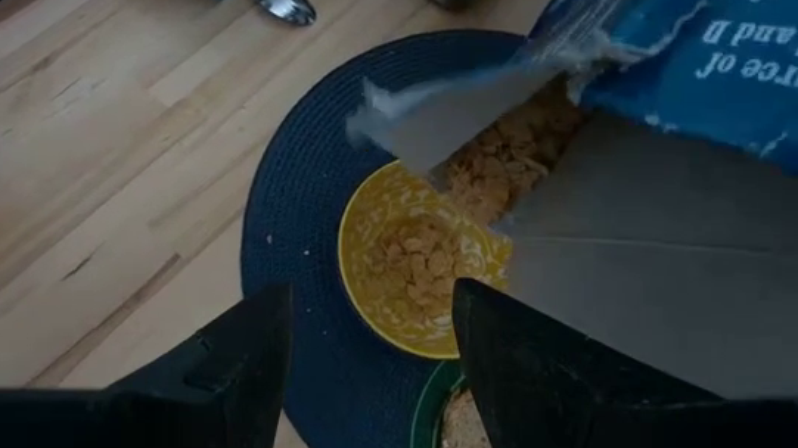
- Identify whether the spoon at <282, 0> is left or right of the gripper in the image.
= left
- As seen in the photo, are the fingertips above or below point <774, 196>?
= below
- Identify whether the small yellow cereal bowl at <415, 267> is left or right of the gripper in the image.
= right
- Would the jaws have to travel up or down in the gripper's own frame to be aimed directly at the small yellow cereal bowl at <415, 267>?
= down
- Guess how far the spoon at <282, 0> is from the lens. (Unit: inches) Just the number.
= 15
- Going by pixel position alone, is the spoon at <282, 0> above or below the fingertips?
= above
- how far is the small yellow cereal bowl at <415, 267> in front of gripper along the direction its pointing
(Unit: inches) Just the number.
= 7
